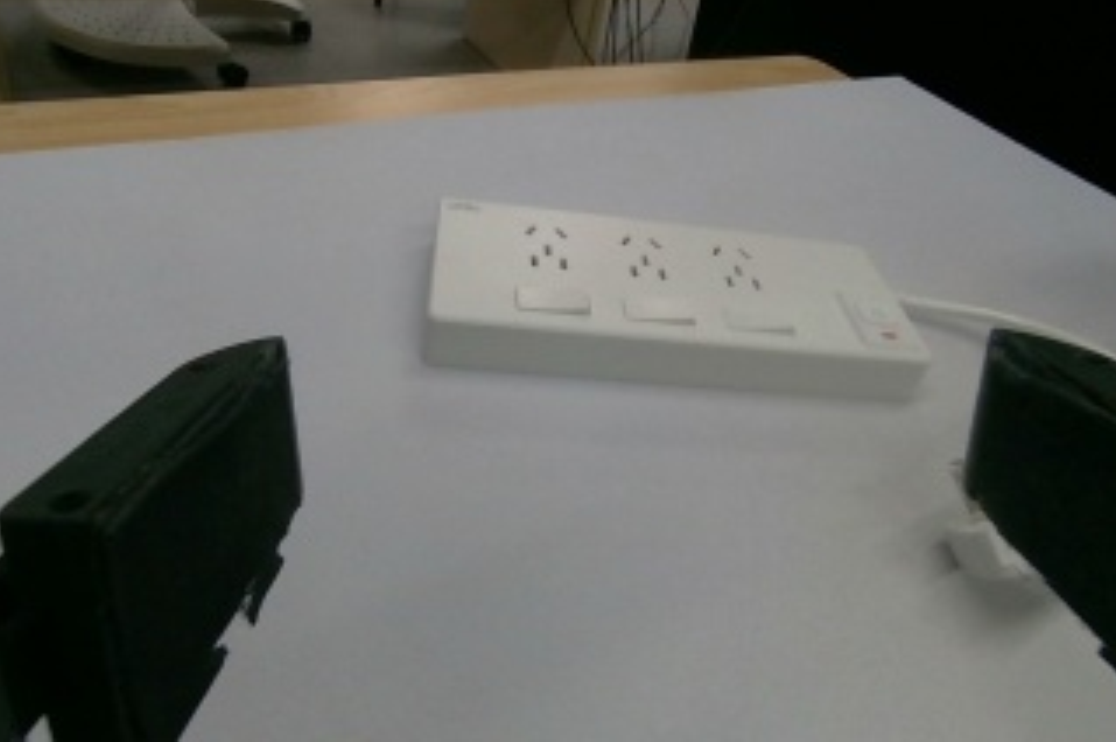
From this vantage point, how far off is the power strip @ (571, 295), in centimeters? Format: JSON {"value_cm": 30.7}
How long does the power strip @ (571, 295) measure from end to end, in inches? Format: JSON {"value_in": 8.2}
